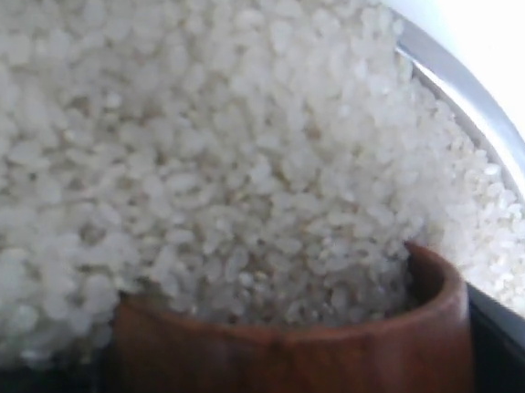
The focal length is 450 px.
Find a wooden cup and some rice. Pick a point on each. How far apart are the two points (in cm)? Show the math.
Wooden cup: pixel (393, 376), depth: about 6.9 cm
Rice: pixel (239, 157), depth: about 8.9 cm
Offset across the image: about 4.4 cm
Depth offset = 8.9 - 6.9 = 2.0 cm
Total distance = sqrt(offset across the image^2 + depth offset^2) = sqrt(4.4^2 + 2.0^2) = 4.8 cm
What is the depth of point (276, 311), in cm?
9.4
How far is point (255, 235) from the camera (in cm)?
9.0
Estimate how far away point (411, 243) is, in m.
0.111
